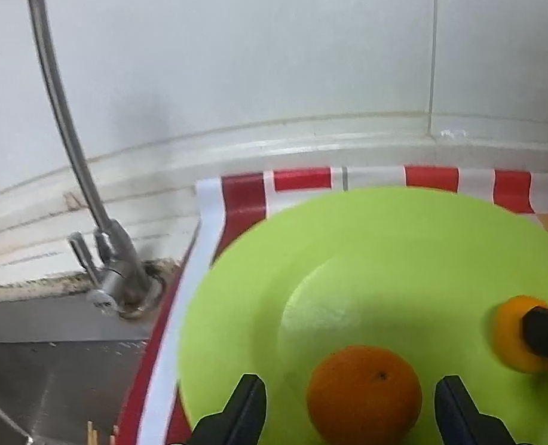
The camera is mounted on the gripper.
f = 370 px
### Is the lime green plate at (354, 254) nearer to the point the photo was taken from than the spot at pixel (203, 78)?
yes

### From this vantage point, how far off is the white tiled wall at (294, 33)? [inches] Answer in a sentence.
The white tiled wall at (294, 33) sits 9.0 inches from the camera.

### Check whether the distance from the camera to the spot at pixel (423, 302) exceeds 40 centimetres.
no

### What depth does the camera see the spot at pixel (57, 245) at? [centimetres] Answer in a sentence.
From the viewpoint of this photo, the spot at pixel (57, 245) is 30.3 centimetres away.

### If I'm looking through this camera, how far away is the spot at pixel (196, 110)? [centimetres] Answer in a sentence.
Along the camera's viewing axis, the spot at pixel (196, 110) is 26.5 centimetres out.

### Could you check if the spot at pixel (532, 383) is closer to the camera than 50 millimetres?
no

